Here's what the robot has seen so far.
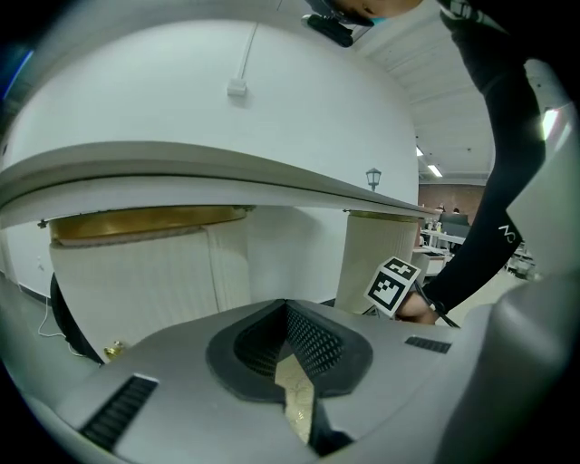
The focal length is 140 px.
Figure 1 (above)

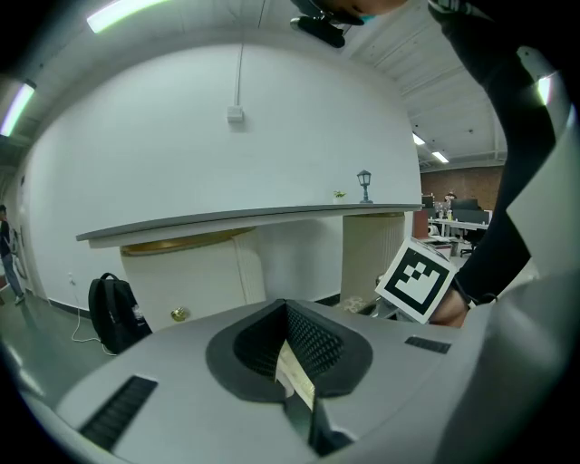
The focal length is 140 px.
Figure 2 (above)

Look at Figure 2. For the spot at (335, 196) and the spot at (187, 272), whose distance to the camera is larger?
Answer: The spot at (335, 196)
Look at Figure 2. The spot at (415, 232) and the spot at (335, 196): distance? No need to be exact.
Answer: Approx. 1.19 m
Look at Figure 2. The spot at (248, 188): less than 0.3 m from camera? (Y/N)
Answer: N
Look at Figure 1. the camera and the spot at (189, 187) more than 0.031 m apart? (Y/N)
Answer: Y
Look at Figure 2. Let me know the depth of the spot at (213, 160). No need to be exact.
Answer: Approx. 0.61 m
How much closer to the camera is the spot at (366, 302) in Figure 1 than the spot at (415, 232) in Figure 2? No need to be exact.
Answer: 0.67 m
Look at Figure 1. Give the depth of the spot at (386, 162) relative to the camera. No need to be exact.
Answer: Approx. 0.87 m
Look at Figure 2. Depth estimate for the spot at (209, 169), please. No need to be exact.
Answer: Approx. 0.61 m
